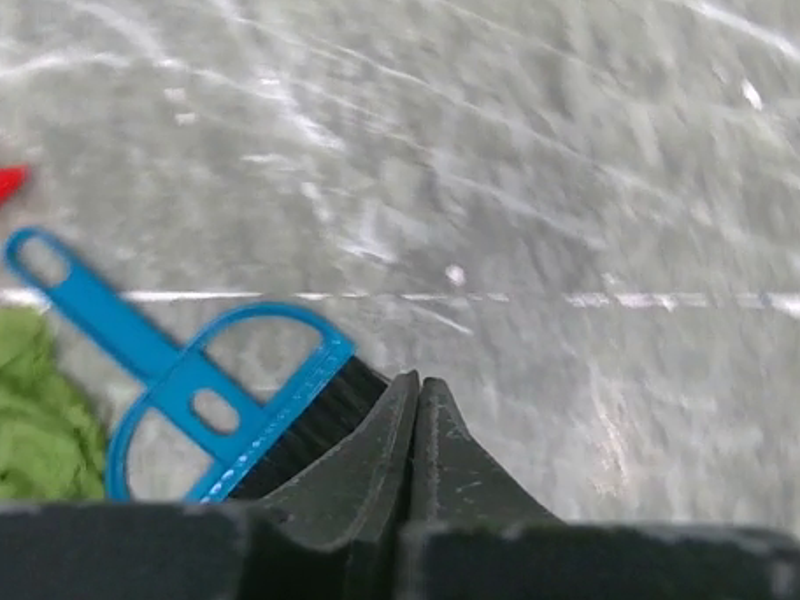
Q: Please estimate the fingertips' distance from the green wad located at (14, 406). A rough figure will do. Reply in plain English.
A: The green wad located at (14, 406) is 17 cm away.
